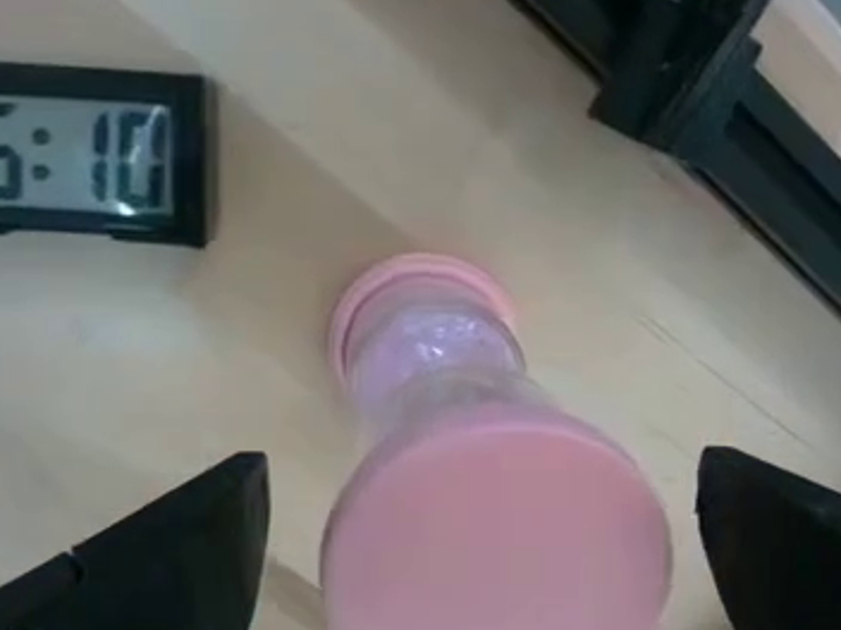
If you traced a finger across the picture starting from its right side, would it hit the small black digital clock located at 51,153 after the black frame rail located at 813,249?
yes
Sweeping your eyes left to right across the picture, which one do you see second, the small black digital clock located at 51,153 or the black frame rail located at 813,249?
the black frame rail
Reading the image from its top edge downward, does the black frame rail located at 813,249 come after the small black digital clock located at 51,153?
yes
